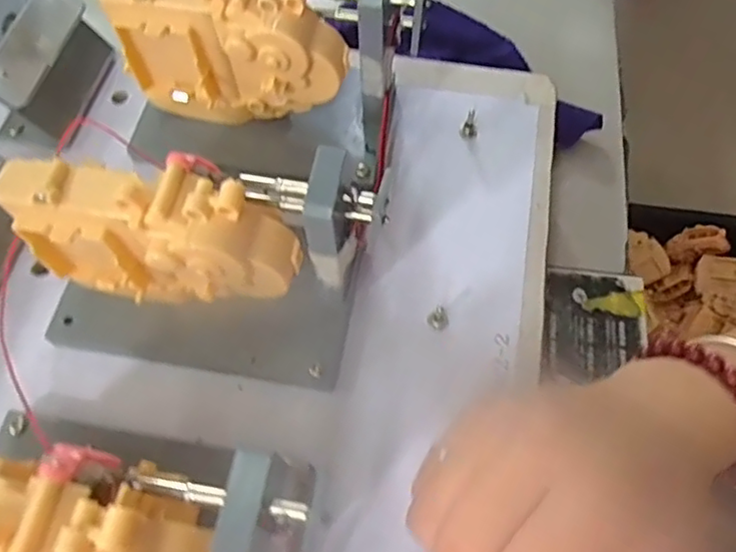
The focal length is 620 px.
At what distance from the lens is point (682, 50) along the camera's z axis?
1500mm

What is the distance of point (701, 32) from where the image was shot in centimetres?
147.5

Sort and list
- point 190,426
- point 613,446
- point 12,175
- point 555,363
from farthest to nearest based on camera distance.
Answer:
point 555,363 → point 190,426 → point 12,175 → point 613,446

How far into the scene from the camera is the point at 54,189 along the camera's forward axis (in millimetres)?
203

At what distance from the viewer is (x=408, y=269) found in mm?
277

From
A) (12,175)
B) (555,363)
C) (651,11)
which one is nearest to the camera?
(12,175)

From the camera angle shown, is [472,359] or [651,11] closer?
[472,359]

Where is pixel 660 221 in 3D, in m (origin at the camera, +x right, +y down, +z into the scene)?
(0.476, -0.088, 0.991)

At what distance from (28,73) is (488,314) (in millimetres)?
235

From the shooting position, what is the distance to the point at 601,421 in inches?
7.22

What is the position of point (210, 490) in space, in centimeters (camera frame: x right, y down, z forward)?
(-4.3, 5.8, 17.2)

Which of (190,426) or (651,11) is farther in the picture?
(651,11)

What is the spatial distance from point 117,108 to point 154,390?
153 millimetres

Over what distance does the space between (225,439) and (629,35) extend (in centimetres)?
162.3

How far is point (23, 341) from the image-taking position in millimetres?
263

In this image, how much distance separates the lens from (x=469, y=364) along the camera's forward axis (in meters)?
0.258

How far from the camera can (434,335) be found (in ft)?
0.865

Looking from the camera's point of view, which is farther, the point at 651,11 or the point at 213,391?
the point at 651,11

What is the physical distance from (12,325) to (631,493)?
242mm

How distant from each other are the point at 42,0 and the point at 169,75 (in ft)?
0.238

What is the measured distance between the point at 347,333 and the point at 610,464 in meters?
0.121

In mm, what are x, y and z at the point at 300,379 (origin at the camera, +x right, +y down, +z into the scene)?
(-27, 42, 256)

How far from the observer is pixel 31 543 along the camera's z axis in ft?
0.510
